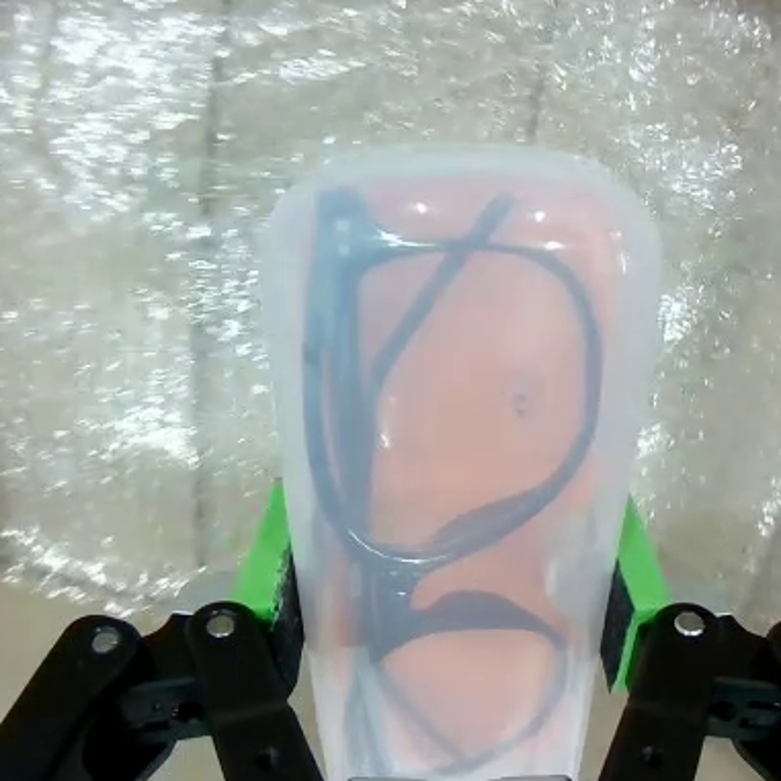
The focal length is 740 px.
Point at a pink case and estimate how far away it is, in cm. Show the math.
Pixel: (447, 402)
Edges: (285, 466), (630, 466)
Size in pixels = 630 - 285 = 345 px
Real size ≈ 5.5 cm
Distance = focal length * real size / size in pixels = 740 * 5.5 / 345 = 11.8 cm
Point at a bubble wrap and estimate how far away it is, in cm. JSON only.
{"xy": [58, 240], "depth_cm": 21.9}
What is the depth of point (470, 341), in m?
0.110
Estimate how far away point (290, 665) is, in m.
0.106
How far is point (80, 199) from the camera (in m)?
0.216
